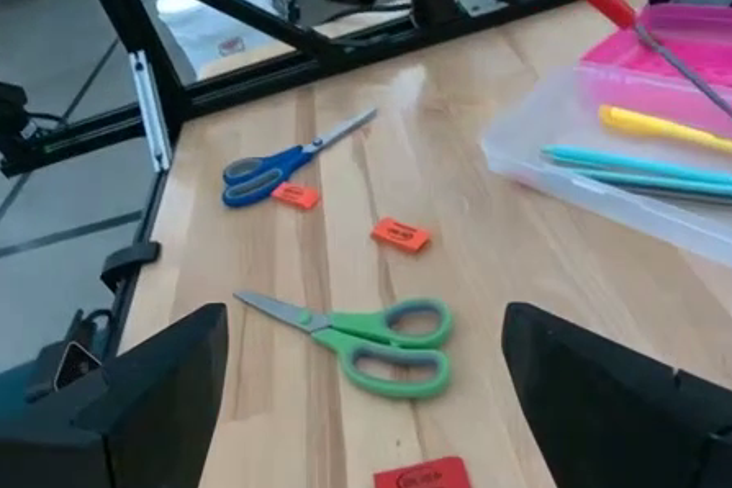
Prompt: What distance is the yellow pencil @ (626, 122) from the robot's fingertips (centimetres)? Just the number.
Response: 41.4

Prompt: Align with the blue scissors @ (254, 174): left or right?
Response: left

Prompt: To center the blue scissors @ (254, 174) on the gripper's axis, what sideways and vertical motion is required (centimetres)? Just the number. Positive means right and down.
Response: [-7.2, +8.0]

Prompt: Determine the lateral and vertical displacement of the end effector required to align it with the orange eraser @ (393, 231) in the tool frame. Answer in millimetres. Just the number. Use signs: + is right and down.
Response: [+53, +95]

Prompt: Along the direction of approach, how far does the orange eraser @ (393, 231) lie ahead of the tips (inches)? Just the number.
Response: 12.0

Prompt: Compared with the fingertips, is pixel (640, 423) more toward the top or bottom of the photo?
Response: bottom

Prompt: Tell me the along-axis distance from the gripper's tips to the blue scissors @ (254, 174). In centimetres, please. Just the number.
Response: 43.4

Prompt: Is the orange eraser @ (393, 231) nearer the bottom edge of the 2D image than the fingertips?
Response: no

